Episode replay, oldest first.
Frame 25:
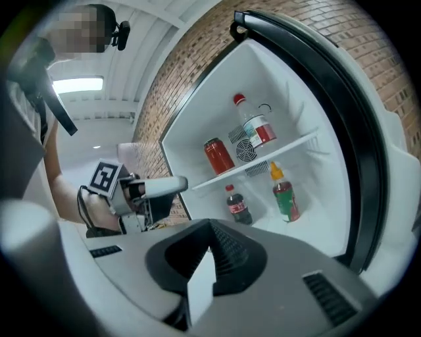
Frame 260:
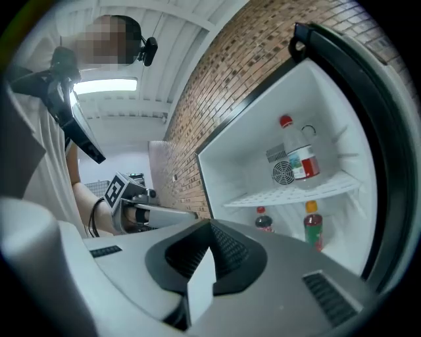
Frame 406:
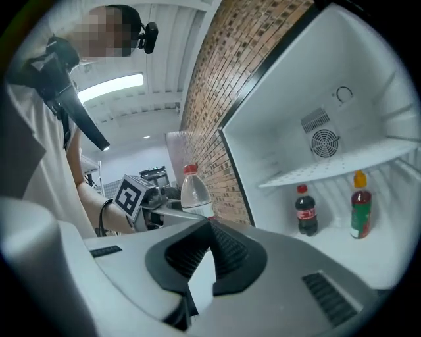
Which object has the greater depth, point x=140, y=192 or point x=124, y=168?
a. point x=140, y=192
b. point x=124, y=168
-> b
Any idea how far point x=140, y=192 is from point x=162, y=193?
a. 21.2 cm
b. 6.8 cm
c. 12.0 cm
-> b
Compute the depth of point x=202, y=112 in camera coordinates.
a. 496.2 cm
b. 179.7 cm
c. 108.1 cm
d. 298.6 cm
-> c
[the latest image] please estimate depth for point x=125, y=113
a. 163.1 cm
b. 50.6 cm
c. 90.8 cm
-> a
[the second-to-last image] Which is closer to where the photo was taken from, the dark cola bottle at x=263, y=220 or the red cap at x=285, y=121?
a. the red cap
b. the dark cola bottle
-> a
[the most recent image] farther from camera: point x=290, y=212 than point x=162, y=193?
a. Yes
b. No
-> a
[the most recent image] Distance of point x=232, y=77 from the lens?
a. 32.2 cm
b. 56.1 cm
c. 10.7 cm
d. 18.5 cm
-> b
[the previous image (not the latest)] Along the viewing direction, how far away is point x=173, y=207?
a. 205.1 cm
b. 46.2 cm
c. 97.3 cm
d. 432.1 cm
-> a
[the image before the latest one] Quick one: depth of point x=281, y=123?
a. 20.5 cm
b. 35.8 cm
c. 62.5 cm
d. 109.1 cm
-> a
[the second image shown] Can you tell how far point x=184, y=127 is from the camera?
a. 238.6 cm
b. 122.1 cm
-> b
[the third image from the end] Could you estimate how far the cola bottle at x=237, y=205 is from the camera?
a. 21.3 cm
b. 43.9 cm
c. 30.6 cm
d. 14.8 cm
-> c
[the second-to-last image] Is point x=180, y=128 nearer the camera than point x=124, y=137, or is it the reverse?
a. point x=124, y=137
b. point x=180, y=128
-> b
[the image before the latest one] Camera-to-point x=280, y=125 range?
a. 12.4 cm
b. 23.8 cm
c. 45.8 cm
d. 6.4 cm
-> b
